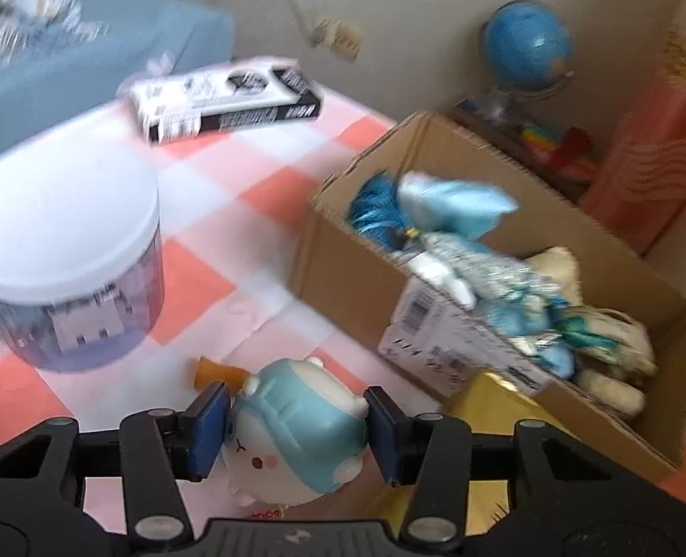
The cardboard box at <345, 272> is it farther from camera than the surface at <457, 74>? nope
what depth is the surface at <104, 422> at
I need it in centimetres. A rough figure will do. The camera is 18cm from the surface at <104, 422>.
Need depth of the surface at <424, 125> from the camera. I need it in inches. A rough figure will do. It's about 12in away.
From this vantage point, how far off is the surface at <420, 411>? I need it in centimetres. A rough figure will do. It's about 23cm away.
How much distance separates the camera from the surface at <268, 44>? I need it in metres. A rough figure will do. Its depth is about 1.34m.
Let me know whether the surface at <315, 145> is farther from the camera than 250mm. yep
